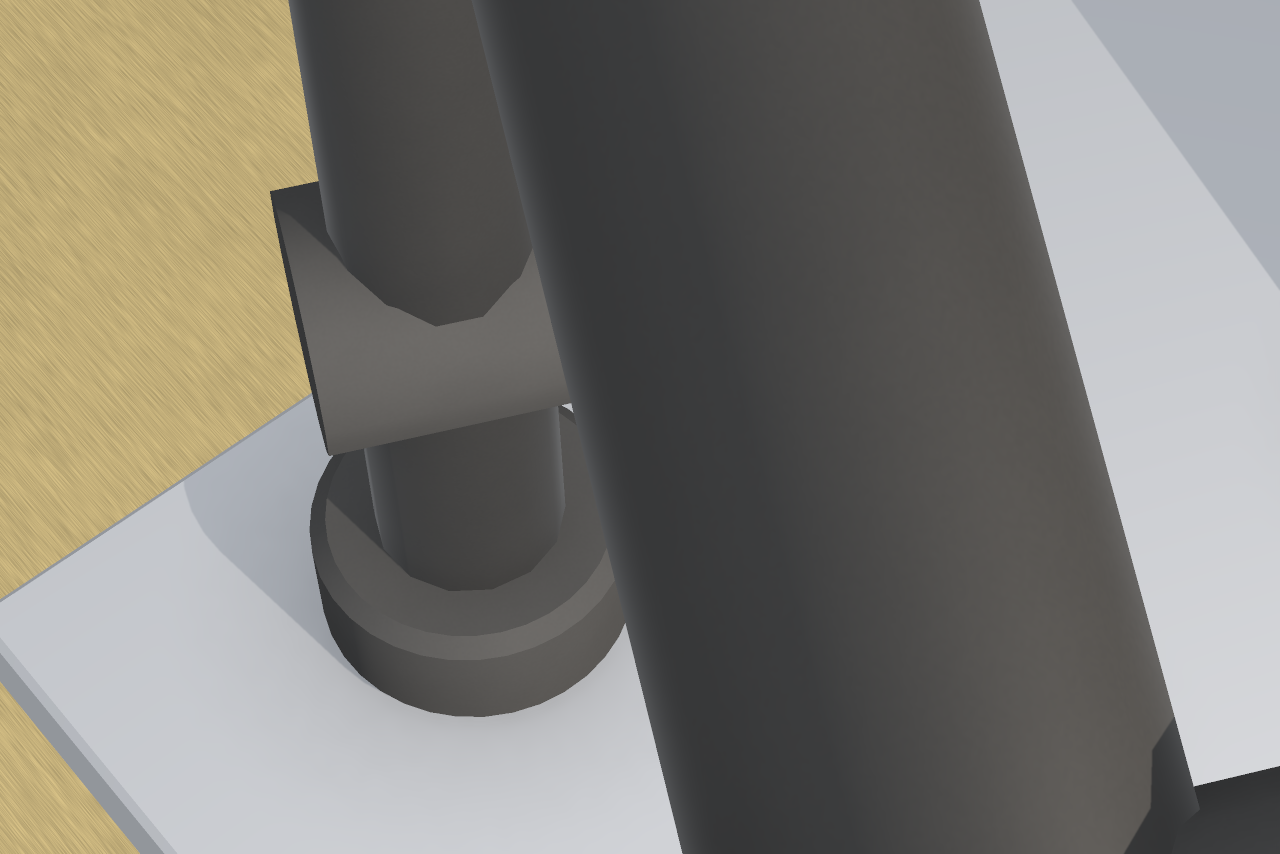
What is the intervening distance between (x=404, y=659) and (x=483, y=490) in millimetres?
56

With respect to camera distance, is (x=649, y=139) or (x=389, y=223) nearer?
(x=649, y=139)

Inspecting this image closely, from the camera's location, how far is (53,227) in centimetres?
197.7

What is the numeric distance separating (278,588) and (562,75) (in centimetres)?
53.2

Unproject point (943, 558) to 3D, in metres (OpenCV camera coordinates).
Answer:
(0.024, 0.011, 0.270)

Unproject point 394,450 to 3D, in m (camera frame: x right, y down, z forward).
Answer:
(-0.053, 0.005, 0.720)

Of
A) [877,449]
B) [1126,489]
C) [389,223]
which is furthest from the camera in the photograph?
[1126,489]

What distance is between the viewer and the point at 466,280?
0.665 m

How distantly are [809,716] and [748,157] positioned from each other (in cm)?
4.6

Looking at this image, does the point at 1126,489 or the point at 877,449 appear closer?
the point at 877,449

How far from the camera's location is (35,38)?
2055 mm

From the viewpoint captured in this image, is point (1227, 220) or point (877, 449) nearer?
point (877, 449)

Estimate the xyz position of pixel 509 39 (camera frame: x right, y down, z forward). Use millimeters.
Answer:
(-11, -33, 290)

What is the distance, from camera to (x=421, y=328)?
0.675 m

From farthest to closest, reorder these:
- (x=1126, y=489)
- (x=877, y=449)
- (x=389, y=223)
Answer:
1. (x=1126, y=489)
2. (x=389, y=223)
3. (x=877, y=449)

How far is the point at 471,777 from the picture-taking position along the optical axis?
0.777m

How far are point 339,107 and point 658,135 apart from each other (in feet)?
1.166

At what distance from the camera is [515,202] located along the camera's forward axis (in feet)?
2.156

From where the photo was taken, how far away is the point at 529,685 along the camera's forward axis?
0.773m

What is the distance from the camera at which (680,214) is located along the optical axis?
27.6cm

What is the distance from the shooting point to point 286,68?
2.039 m

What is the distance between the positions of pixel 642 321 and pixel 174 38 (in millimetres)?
1811
